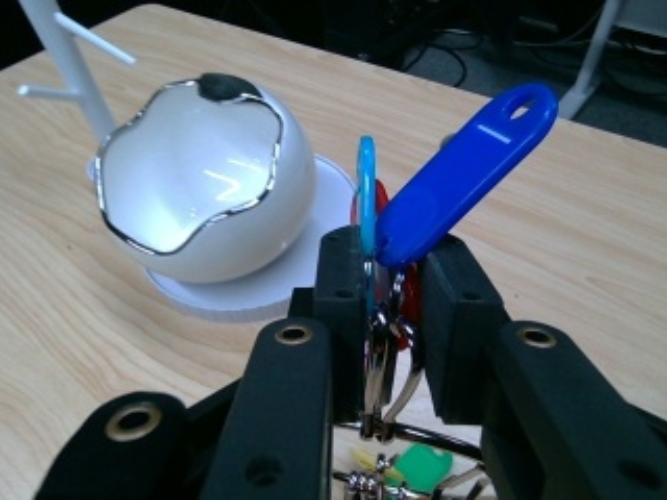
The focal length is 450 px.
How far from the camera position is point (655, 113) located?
1445 millimetres

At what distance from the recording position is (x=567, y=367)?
0.062 metres

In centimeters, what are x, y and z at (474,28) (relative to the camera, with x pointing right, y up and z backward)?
(59.8, 94.2, -189.0)

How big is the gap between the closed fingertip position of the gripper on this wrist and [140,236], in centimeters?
19.5

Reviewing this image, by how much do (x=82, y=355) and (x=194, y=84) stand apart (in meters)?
0.187

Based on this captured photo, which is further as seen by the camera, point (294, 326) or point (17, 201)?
point (17, 201)

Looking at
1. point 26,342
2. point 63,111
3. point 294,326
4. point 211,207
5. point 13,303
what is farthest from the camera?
point 63,111

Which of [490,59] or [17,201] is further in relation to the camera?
[490,59]

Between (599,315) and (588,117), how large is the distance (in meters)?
1.435

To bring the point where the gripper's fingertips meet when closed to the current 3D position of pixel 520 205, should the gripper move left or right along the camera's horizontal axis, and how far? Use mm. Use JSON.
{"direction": "right", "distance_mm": 133}

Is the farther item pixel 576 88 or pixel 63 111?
pixel 576 88

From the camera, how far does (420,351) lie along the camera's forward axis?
9.1cm

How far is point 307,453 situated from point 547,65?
194.8 centimetres

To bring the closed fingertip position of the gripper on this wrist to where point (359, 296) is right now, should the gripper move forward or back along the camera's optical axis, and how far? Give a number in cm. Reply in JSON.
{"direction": "back", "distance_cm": 3.4}

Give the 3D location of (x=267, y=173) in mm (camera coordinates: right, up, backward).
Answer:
(-35, 41, -248)

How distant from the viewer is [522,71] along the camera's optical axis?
1.653m

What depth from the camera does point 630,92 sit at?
5.005 ft

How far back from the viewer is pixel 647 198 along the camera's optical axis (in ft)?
1.126

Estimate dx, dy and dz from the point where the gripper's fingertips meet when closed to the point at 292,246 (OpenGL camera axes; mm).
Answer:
(-42, 9, -210)

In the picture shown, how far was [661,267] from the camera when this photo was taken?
301 millimetres

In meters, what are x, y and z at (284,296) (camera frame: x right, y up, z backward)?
(-0.031, -0.030, -0.295)

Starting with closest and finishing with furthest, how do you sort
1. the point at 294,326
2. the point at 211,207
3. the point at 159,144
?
1. the point at 294,326
2. the point at 211,207
3. the point at 159,144

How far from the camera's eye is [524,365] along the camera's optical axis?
2.48 inches

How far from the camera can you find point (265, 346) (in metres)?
0.069

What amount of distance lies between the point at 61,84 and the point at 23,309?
1.063 feet

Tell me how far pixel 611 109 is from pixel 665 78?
31.3cm

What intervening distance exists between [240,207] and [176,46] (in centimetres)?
42.5
